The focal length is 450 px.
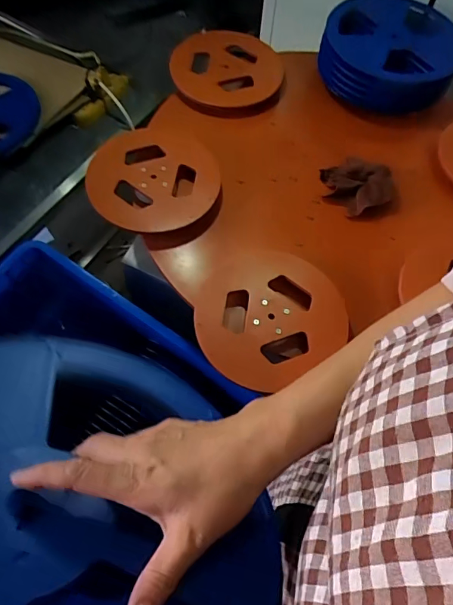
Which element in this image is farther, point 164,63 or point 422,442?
point 164,63

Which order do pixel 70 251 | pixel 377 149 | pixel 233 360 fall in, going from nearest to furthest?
pixel 233 360 → pixel 377 149 → pixel 70 251

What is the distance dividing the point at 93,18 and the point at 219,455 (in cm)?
157.2

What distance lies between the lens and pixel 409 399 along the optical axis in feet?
0.658

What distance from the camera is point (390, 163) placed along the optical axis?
94.2cm

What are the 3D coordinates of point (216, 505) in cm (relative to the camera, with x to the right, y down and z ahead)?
(-0.6, 12.0, 26.7)

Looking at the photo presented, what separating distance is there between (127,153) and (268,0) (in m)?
1.035

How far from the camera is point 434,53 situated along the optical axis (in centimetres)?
97.2

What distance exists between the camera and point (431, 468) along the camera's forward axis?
7.00 inches

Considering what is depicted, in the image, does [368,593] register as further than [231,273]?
No

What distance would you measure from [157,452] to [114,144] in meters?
0.764

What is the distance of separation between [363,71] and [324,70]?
105mm

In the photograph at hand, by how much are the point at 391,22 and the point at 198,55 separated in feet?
1.386

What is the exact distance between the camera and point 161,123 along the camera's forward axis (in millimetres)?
947

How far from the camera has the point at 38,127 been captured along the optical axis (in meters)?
0.945

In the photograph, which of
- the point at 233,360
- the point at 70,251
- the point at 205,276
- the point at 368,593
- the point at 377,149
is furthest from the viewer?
the point at 70,251

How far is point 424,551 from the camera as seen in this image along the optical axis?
0.161m

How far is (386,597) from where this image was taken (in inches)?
6.68

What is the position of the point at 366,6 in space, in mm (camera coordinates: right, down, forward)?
(301, -635, 968)

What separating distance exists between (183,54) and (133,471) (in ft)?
3.201

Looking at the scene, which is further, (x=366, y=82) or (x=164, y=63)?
(x=164, y=63)

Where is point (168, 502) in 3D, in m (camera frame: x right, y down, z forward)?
(-0.034, 0.119, 0.269)

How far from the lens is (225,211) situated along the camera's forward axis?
0.926 metres
